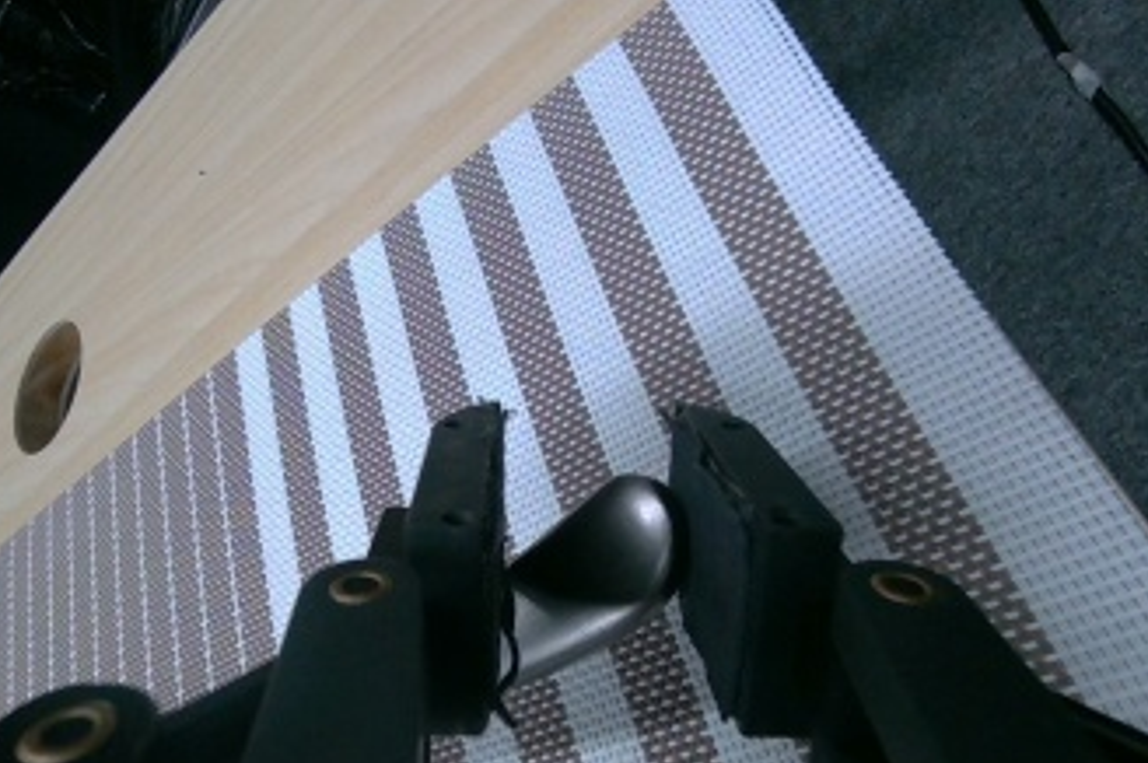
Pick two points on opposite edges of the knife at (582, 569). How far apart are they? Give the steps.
Physical span ≈ 1.6 cm
Edge pixels: (550, 531), (633, 630)
Apparent span = √((633 − 550)² + (630 − 531)²) = 129 px
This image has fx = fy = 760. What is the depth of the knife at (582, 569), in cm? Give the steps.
Distance = focal length × physical span / apparent span = 760 × 1.6 / 129 = 9.4 cm
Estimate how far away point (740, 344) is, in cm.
12.2
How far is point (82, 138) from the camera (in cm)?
150.6
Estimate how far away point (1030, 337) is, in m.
0.66
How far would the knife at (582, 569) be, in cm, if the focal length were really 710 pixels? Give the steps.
Distance = focal length × physical span / apparent span = 710 × 1.6 / 129 = 8.8 cm
